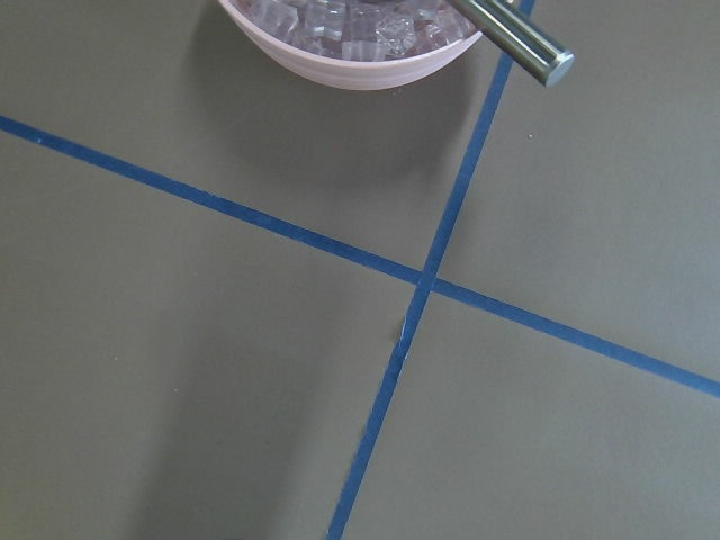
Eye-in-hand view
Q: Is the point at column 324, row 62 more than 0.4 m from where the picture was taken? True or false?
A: false
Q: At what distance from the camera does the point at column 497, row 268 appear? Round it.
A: approx. 0.36 m
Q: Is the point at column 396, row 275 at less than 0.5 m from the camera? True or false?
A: true
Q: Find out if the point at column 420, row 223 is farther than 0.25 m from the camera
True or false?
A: true
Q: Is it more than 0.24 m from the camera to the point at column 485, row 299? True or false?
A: true
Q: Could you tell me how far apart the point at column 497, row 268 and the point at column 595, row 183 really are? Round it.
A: approx. 0.09 m
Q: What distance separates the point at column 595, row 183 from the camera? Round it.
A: approx. 0.37 m
